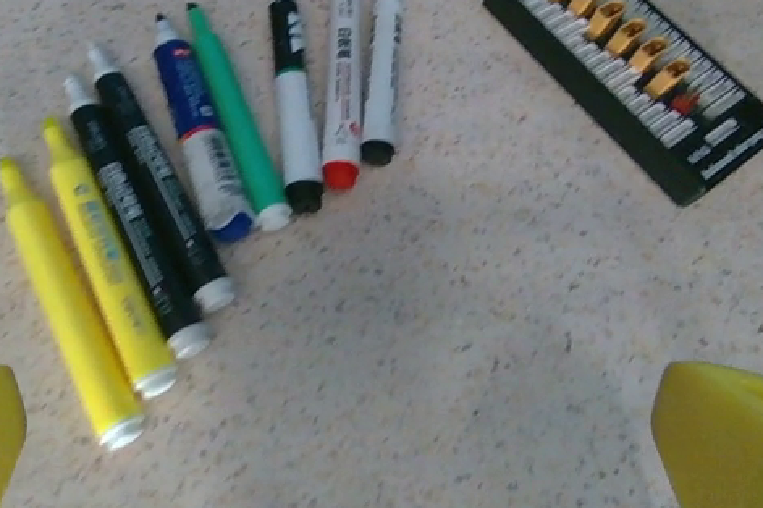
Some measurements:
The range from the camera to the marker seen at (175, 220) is 24.2 cm.
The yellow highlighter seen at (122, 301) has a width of 1.5 cm.
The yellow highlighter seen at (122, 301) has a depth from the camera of 22.6 cm.
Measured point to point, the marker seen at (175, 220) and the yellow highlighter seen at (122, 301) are 3.5 cm apart.
